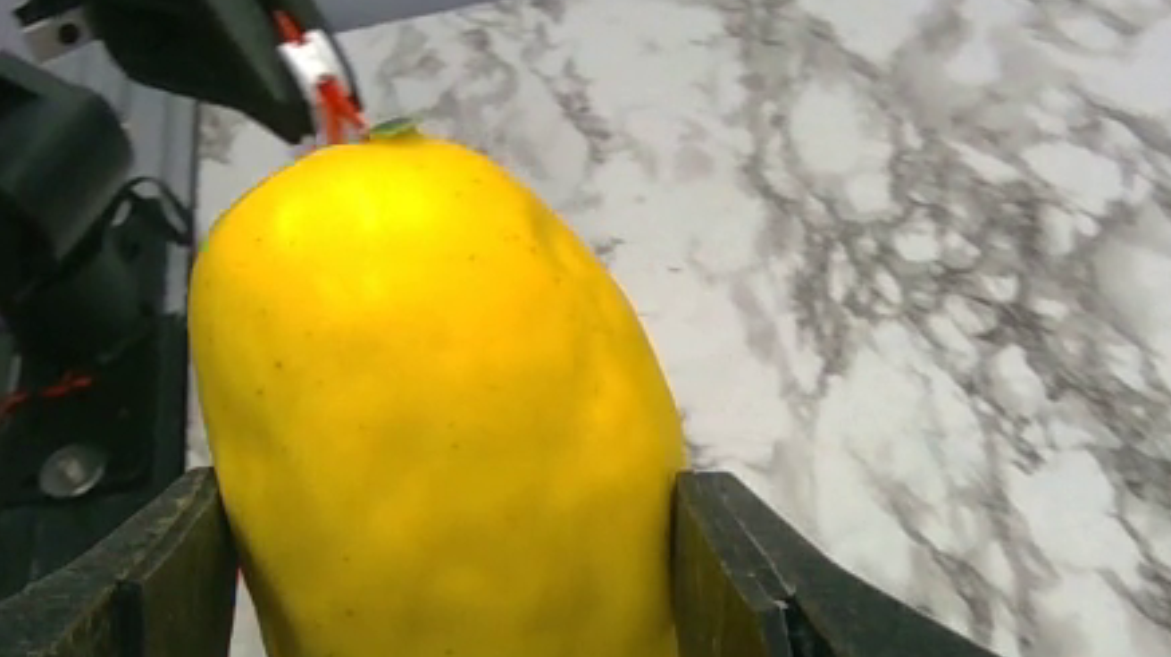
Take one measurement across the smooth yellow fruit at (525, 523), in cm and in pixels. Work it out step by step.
Actual size ≈ 5.1 cm
Edges: (255, 602), (672, 481)
Apparent size = √((672 − 255)² + (602 − 481)²) = 434 px
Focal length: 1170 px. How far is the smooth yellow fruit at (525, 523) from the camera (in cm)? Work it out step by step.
Distance from the camera = focal length × actual size ÷ apparent size = 1170 × 5.1 ÷ 434 = 13.7 cm
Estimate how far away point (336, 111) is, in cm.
25.6
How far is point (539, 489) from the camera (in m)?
0.129
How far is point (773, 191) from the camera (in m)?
0.600
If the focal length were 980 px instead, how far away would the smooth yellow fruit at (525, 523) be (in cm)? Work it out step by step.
Distance from the camera = focal length × actual size ÷ apparent size = 980 × 5.1 ÷ 434 = 11.5 cm
